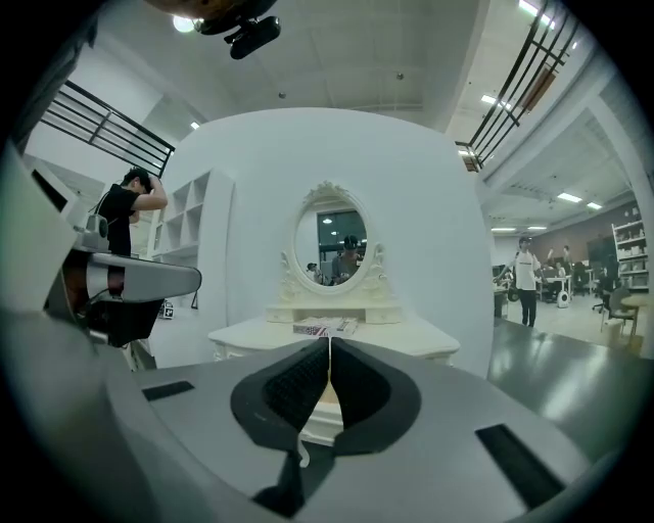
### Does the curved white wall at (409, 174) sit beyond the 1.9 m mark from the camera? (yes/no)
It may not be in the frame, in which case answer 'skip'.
no

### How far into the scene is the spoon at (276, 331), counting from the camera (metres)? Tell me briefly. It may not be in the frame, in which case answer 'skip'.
skip

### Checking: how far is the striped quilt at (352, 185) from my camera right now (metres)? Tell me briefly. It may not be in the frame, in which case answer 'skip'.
skip

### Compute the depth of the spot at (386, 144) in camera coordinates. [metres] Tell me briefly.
It's roughly 0.920 m from the lens.

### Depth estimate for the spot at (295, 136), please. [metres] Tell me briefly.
Estimated at 1.077 m.

